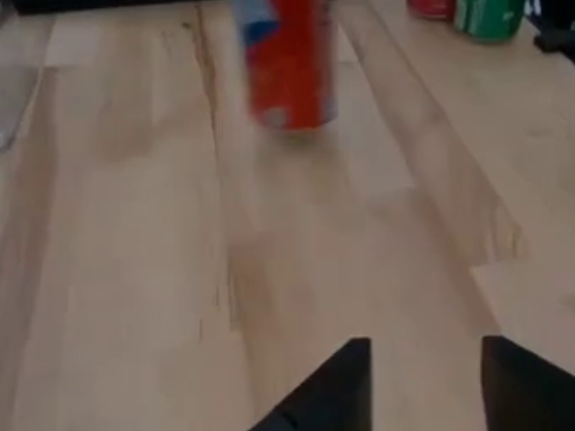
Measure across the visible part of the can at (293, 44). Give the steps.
True size ≈ 6.0 cm
Edges: (243, 46), (332, 43)
Size in the image = √((332 − 243)² + (46 − 43)²) = 89 px
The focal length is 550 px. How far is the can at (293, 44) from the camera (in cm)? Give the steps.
Distance from the camera = focal length × true size / size in the image = 550 × 6.0 / 89 = 37.1 cm
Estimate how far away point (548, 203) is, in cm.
37.8
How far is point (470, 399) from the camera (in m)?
0.276
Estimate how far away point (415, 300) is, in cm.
31.9
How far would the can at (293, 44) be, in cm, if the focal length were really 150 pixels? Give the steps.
Distance from the camera = focal length × true size / size in the image = 150 × 6.0 / 89 = 10.1 cm
